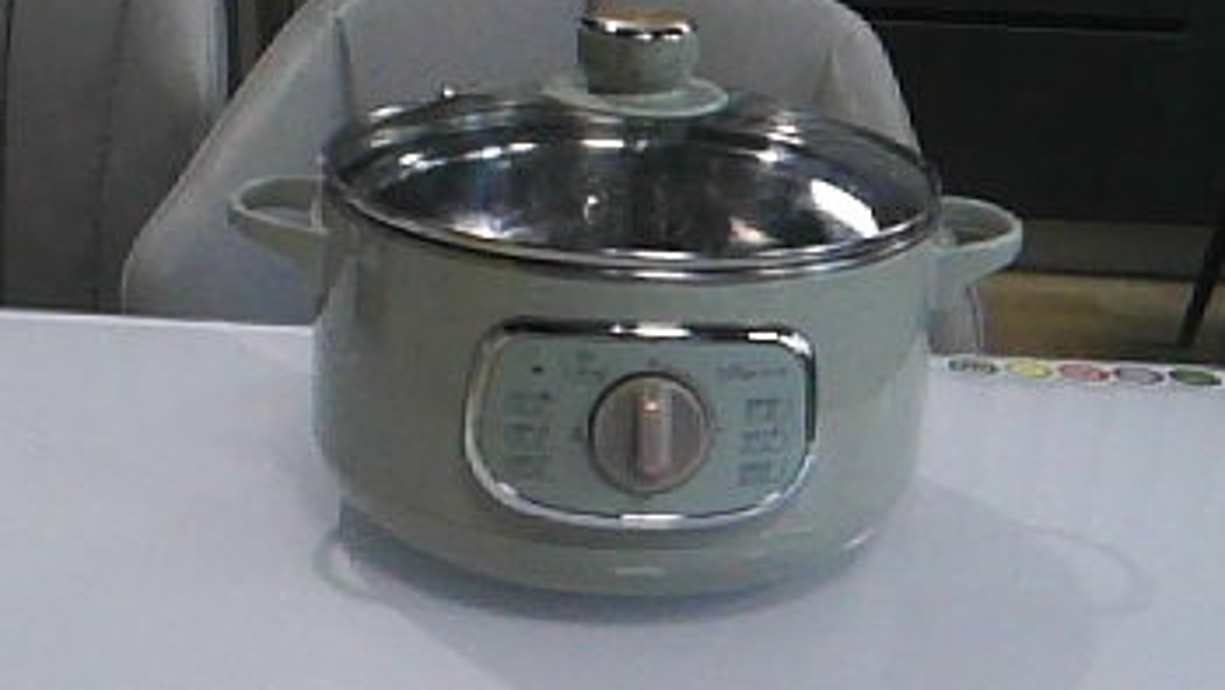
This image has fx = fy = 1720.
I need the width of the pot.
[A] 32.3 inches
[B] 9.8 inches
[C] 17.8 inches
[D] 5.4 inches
[B] 9.8 inches
